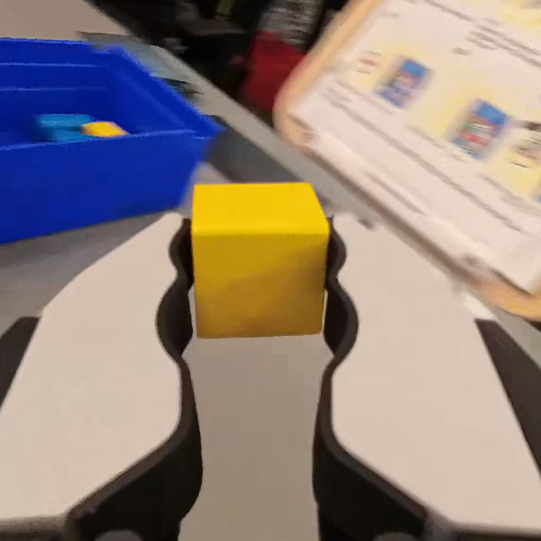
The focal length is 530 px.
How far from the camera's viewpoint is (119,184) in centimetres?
49.3

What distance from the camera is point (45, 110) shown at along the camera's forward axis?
1.992 ft

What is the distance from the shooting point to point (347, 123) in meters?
0.500

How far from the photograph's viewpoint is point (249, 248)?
0.116m

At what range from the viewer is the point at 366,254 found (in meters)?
0.110

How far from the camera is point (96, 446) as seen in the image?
0.231 feet
